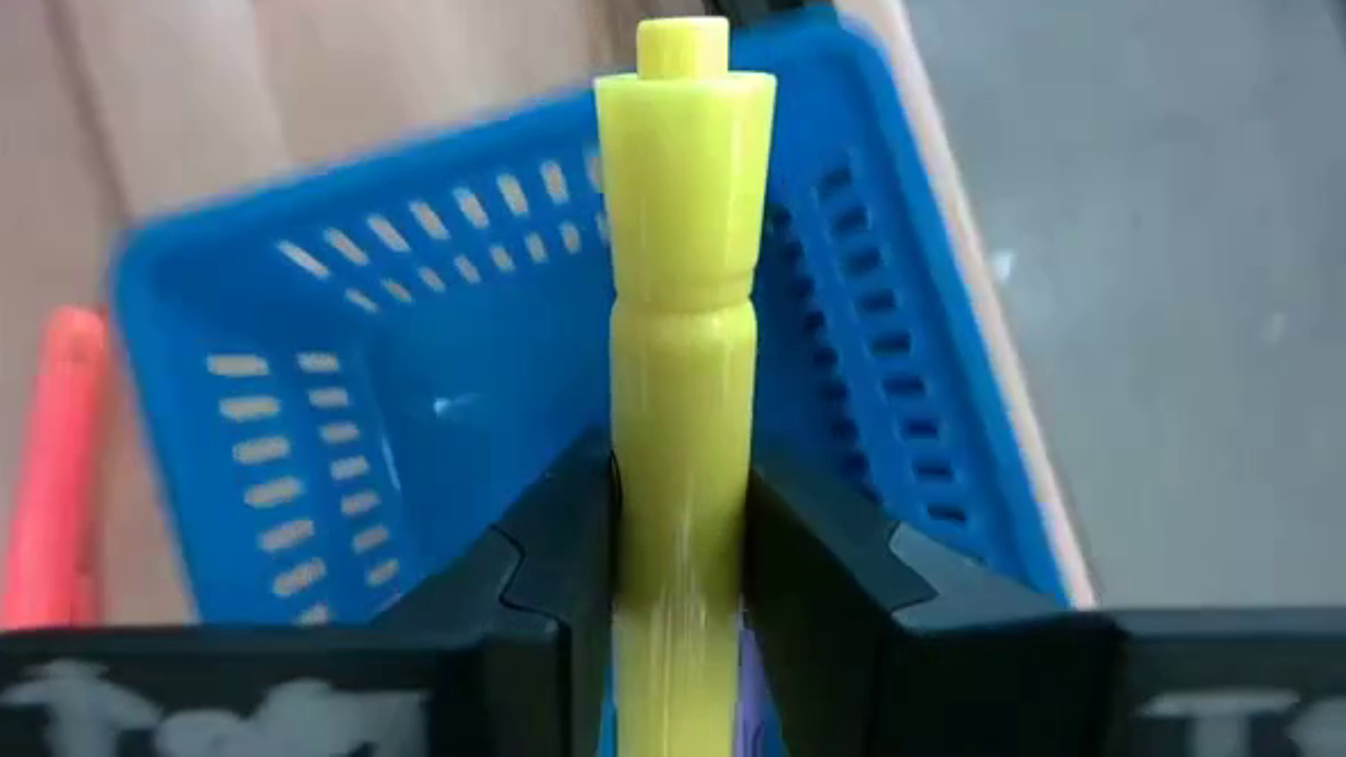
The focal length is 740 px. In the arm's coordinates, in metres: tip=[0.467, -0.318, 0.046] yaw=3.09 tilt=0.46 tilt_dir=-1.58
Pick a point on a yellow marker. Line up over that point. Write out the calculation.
Yellow marker: pixel (687, 112)
Going straight down, the gripper lands at: (685, 467)
Offset right in the picture ≈ -0.002 m
Offset up in the picture ≈ 0.038 m
Picture right, in the arm's axes = (cos(yaw), sin(yaw)) = (cos(3.09), sin(3.09)) = (-0.999, 0.052)
Picture up, in the arm's axes = (-sin(yaw), cos(yaw)) = (-0.052, -0.999)
Move = offset right * picture right + offset up * picture up = -0.002 * (-0.999, 0.052) + 0.038 * (-0.052, -0.999) = (0.000, -0.038) m
Goal = tip + move = (0.467, -0.318) + (0.000, -0.038) = (0.467, -0.356) m
Length of the move = sqrt(0.000^2 + (-0.038)^2) = 0.038 m
Already lined up (within 0.02 m)? 0.038 >= 0.02, so no
